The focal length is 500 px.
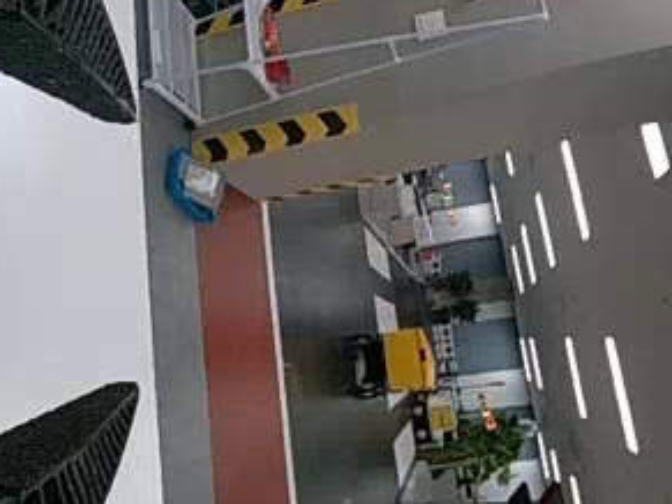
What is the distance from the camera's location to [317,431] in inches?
137.63

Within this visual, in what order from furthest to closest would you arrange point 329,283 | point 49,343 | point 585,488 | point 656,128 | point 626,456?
point 585,488 > point 626,456 > point 329,283 > point 656,128 > point 49,343

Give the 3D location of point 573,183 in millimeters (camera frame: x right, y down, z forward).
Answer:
(2866, -821, 6003)

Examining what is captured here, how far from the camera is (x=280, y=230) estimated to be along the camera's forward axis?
3.419 m

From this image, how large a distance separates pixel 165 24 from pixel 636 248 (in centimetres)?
427.2

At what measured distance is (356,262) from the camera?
6012mm

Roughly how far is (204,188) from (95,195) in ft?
5.801

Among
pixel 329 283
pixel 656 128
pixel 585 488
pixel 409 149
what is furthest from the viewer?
pixel 585 488

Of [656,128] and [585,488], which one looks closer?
[656,128]

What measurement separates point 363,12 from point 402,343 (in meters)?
3.135

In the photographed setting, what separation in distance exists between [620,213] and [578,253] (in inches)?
75.95

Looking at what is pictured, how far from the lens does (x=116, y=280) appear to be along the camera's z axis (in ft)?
1.473

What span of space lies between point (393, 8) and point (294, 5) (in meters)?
0.472

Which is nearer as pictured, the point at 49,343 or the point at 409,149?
the point at 49,343

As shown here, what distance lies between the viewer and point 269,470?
2.611m

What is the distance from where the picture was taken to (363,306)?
5990 millimetres

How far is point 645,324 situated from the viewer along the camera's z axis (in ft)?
15.020

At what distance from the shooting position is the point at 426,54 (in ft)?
6.479

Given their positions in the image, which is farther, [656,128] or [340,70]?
[656,128]

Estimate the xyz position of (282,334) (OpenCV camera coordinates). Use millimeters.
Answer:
(-333, 514, 3153)

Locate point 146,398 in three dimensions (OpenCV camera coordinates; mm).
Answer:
(-173, 134, 458)

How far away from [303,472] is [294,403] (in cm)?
42.2

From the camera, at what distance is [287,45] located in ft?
7.564
